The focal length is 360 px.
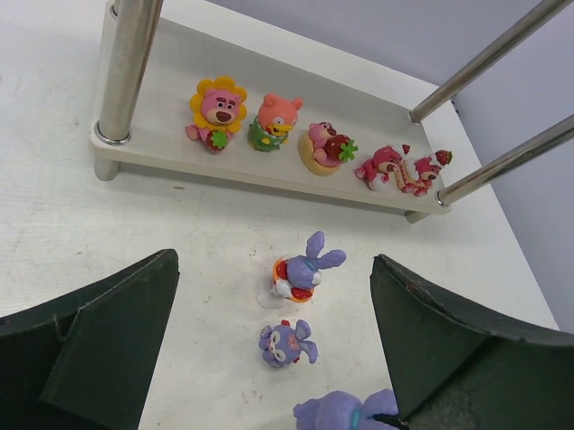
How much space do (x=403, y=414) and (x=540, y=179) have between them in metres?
0.845

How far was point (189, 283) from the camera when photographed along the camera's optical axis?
35.8 centimetres

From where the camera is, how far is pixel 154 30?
23.2 cm

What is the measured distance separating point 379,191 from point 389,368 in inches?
14.73

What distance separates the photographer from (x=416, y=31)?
73.3cm

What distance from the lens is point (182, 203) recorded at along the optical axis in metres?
0.393

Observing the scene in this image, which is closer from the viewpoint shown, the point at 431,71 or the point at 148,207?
the point at 148,207

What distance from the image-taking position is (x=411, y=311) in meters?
0.100

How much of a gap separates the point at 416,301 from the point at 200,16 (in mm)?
578

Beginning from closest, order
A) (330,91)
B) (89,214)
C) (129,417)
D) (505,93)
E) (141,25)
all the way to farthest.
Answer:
(129,417)
(141,25)
(89,214)
(330,91)
(505,93)

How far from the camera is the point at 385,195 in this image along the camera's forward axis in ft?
1.562

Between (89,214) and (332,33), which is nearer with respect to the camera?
(89,214)

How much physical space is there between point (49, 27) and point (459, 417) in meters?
0.515

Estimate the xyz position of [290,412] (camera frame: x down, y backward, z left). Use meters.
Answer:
(0.198, -0.352, -0.003)

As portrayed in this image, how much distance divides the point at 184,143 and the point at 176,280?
22.9 centimetres

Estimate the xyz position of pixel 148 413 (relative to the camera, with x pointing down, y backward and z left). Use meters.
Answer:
(0.166, -0.293, 0.116)

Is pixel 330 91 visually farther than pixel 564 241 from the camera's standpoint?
No

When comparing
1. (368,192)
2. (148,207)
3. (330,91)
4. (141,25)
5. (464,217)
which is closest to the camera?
(141,25)

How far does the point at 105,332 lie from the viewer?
90 millimetres

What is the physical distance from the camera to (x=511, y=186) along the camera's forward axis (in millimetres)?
813

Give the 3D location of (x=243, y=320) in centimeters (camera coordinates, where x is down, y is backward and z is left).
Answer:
(11.0, -37.0, 4.6)

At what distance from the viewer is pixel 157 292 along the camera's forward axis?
126 millimetres

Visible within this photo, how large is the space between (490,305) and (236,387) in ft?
1.552
